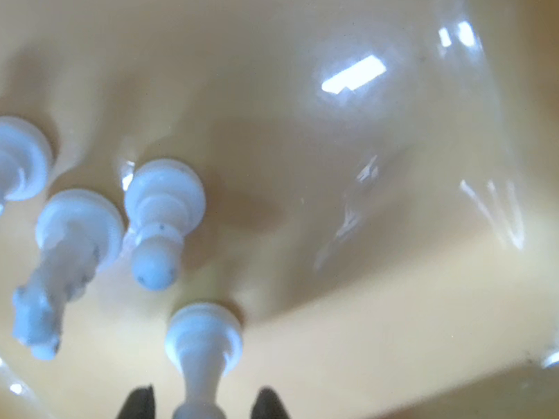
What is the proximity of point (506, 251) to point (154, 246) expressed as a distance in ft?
0.25

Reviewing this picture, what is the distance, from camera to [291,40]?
0.08m

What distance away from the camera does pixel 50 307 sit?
7.1 centimetres

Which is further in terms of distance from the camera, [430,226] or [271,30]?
[430,226]

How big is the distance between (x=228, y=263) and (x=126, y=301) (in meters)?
0.03

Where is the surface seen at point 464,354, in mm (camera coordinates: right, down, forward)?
(43, 32, 126)

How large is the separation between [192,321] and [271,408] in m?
0.03

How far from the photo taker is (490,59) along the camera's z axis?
0.09 meters

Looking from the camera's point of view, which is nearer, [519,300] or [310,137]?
[310,137]

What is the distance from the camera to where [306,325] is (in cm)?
11.6

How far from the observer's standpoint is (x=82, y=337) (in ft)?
0.37

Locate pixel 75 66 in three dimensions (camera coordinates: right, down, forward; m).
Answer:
(-0.037, -0.024, 0.078)

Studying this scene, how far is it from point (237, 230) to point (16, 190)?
4.5 cm

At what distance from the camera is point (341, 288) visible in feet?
0.37

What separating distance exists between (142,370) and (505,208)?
0.09 m

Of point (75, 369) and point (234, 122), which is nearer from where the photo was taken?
point (234, 122)

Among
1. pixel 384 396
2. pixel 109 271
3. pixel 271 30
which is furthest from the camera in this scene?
pixel 384 396

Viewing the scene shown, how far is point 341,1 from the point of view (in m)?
0.08

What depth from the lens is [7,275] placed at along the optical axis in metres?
0.10

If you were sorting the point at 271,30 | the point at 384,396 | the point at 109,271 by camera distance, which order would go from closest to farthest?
1. the point at 271,30
2. the point at 109,271
3. the point at 384,396

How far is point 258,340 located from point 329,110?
0.188 ft

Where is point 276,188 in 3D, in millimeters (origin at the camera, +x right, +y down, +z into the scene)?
(-1, -4, 96)

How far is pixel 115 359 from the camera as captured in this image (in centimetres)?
11.7
